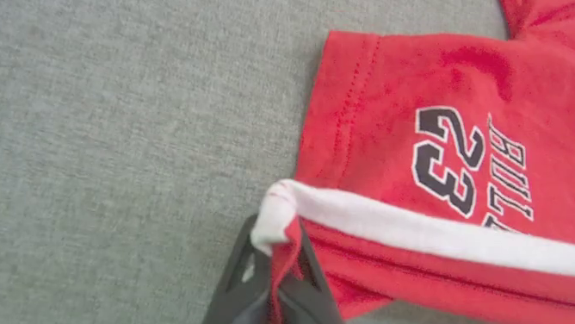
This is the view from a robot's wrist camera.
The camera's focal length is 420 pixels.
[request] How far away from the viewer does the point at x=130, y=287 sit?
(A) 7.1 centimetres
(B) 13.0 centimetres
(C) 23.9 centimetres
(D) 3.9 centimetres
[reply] (B)
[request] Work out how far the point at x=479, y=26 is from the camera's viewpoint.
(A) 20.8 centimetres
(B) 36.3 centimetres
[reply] (A)
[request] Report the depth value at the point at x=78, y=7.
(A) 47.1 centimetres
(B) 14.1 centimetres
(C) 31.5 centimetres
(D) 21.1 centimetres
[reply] (B)
